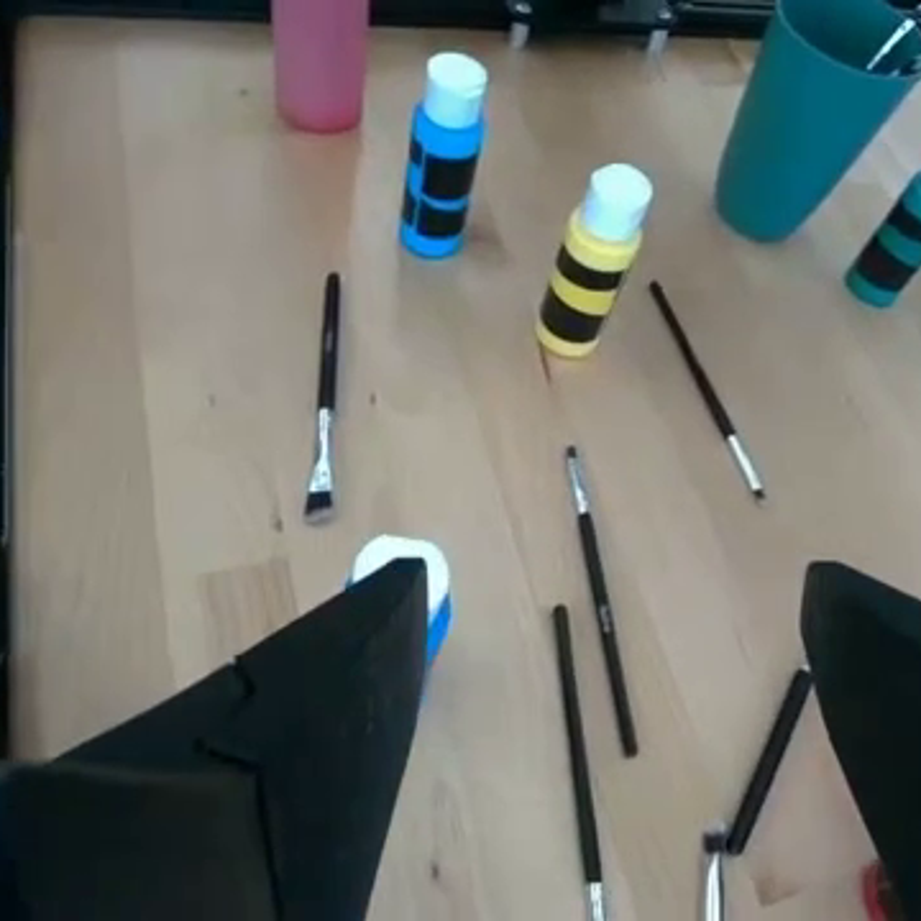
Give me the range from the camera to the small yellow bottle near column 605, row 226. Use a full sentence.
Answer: From the lens, the small yellow bottle near column 605, row 226 is about 35.6 cm away.
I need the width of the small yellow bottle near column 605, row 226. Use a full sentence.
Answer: The small yellow bottle near column 605, row 226 is roughly 3.0 cm across.
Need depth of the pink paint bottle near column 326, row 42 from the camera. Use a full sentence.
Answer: The pink paint bottle near column 326, row 42 is at a depth of 43.1 cm.
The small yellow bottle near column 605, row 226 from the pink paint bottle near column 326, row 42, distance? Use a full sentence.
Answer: distance from the small yellow bottle near column 605, row 226 to the pink paint bottle near column 326, row 42 is roughly 19.8 cm
